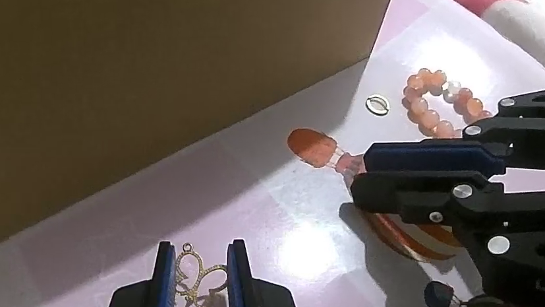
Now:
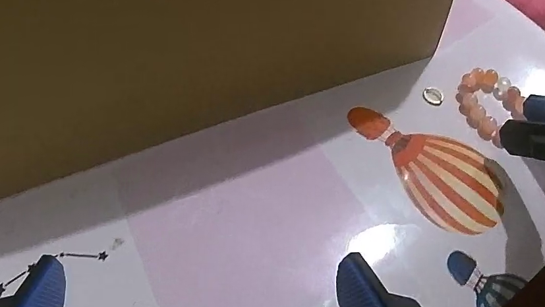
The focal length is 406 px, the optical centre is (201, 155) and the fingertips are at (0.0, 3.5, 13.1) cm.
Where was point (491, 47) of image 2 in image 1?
[432, 42]
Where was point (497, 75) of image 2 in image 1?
[446, 75]
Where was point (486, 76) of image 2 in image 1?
[433, 77]
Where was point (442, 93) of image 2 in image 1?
[387, 100]
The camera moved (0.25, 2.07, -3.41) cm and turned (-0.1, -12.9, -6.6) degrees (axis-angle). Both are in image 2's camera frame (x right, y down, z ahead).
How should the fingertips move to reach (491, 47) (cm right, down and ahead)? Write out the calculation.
Match in image 1: (432, 42)
Lens distortion: too large to triangulate
Depth by eye: about 22.3 cm
Right of the camera: about 20.3 cm
Down from the camera: about -7.5 cm
From the fingertips = (right, down, depth) - fingertips = (20.3, -7.5, 22.3) - (0.0, 3.5, 13.1) = (20.3, -11.0, 9.2) cm
Would the fingertips close on that exact spot? no
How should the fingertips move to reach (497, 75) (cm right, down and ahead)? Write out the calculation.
Match in image 1: (446, 75)
Lens distortion: too large to triangulate
Depth by eye: about 20.8 cm
Right of the camera: about 19.2 cm
Down from the camera: about -5.2 cm
From the fingertips = (right, down, depth) - fingertips = (19.2, -5.2, 20.8) - (0.0, 3.5, 13.1) = (19.2, -8.7, 7.7) cm
Would the fingertips close on that exact spot? no
